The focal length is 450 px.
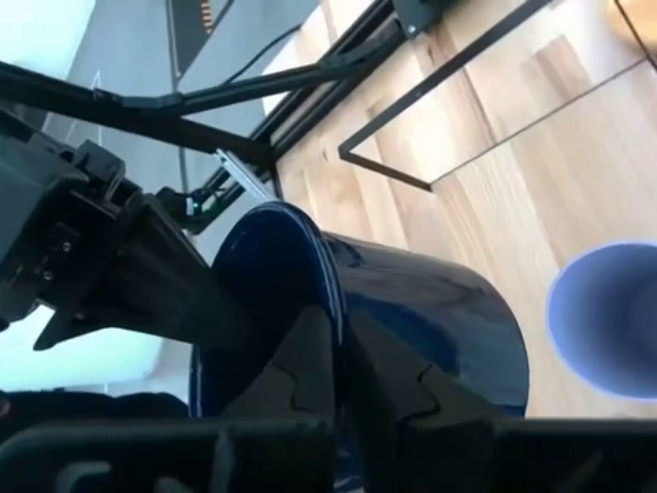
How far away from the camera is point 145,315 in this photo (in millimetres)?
143

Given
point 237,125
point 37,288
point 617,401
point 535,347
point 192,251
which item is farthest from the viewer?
point 237,125

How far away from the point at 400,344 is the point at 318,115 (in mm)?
607

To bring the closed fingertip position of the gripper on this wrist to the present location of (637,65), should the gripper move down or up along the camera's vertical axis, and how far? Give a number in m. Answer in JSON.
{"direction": "up", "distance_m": 0.157}

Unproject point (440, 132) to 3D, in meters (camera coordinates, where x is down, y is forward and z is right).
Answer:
(-0.127, 0.505, 0.123)

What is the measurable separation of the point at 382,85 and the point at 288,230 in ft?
1.57

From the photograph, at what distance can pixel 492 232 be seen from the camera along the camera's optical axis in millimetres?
413

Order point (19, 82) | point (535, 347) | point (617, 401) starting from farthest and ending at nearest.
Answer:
point (19, 82) > point (535, 347) > point (617, 401)

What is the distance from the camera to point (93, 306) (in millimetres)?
139

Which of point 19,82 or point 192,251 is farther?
point 19,82

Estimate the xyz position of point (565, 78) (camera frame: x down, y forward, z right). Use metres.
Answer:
(-0.148, 0.405, 0.209)

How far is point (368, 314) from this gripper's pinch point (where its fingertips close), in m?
0.007

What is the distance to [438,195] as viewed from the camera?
1.508 feet

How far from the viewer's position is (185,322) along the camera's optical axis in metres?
0.15

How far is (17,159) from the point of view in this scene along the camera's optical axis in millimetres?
110

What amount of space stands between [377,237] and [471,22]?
25.8 centimetres

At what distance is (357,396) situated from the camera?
0.09 meters

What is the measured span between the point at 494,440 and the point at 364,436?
0.05 m

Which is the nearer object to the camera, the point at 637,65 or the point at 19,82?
the point at 637,65

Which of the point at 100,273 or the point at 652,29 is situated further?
the point at 652,29

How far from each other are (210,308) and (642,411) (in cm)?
32.2

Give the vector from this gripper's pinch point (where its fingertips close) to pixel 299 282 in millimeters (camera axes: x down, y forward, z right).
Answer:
(-6, 52, -15)

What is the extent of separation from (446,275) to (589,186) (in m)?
0.28

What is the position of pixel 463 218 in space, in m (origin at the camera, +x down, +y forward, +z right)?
(-0.027, 0.435, 0.128)

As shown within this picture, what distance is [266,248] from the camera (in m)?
0.16

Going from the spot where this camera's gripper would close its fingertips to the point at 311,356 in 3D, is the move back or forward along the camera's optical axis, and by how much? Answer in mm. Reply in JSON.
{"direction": "back", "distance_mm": 31}

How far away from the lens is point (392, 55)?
571 mm
